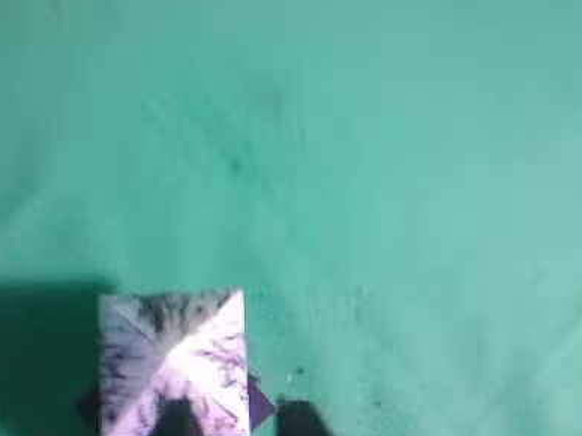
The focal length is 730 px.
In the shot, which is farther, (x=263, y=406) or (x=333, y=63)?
(x=333, y=63)

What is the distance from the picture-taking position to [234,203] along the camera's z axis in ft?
1.361

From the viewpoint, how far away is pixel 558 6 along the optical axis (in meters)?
0.477

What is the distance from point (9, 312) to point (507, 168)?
294mm

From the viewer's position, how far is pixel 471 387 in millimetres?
407

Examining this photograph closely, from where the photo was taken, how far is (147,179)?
0.413m

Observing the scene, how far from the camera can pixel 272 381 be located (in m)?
0.391

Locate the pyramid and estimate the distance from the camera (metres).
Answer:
(174,358), 0.295 metres

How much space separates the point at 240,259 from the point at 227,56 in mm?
127

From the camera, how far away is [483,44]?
46.4 centimetres

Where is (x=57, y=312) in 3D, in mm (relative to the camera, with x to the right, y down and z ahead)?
(-125, 51, 387)

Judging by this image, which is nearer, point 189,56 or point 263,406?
point 263,406

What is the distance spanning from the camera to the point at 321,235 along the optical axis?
417 mm

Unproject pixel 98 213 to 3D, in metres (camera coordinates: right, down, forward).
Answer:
(-0.108, -0.003, 0.404)

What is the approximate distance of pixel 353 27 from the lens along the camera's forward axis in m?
0.458

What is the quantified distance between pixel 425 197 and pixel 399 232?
0.027 meters

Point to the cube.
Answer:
(258, 408)

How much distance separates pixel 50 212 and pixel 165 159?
7.1 centimetres
